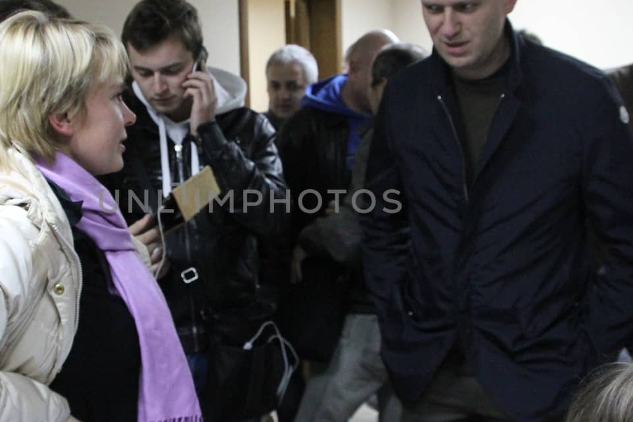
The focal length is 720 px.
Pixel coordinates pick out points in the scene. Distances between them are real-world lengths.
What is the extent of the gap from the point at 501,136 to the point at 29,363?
1.10m

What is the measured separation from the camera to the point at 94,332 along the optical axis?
116cm

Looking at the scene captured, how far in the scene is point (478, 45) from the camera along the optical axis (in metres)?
1.68

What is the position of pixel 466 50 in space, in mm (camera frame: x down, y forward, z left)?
(-366, 1690, -340)

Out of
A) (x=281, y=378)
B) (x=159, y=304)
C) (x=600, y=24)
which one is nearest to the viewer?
(x=159, y=304)

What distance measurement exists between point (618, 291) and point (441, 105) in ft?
1.88

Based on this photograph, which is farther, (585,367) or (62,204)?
(585,367)

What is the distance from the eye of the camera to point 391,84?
74.5 inches

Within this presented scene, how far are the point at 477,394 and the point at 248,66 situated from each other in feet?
8.09

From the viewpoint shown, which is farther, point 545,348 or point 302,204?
point 302,204

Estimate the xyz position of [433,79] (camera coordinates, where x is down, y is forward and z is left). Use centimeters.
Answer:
(-32, 179, -28)

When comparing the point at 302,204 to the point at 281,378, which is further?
the point at 302,204

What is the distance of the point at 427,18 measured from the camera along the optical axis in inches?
67.6

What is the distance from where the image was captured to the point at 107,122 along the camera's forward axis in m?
1.22

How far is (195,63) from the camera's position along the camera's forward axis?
185 centimetres

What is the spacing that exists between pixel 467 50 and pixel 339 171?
824mm

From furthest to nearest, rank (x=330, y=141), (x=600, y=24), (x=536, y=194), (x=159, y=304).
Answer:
(x=600, y=24)
(x=330, y=141)
(x=536, y=194)
(x=159, y=304)

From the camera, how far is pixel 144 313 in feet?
4.00

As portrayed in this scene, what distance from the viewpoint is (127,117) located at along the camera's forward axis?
1292 millimetres

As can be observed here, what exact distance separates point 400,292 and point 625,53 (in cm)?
371

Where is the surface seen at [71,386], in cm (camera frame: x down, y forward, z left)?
(28, 114, 39)

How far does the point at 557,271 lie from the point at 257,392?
32.5 inches

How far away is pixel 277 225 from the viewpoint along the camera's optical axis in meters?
1.90
